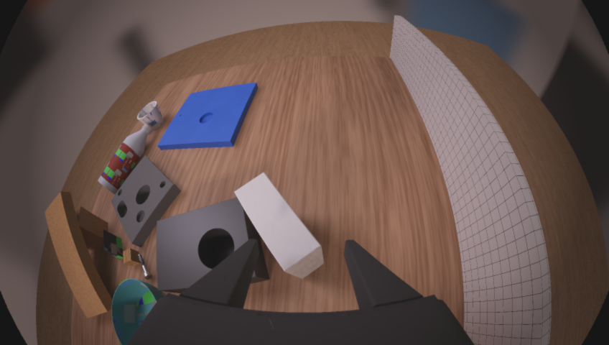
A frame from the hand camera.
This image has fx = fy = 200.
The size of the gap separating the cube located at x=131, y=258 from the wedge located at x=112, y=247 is 1.2 in.
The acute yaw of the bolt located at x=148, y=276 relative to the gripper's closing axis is 44°.
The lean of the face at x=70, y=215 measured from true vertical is 1°.
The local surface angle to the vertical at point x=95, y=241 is 0°.
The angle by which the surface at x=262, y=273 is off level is 90°.
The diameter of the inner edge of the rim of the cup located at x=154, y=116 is 2.5 in.
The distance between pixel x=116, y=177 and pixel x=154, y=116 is 7.6 in.
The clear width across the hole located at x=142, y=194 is 1.8 in.
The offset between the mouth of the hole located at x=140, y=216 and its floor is 0.4 in.
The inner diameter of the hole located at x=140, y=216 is 1.0 in.
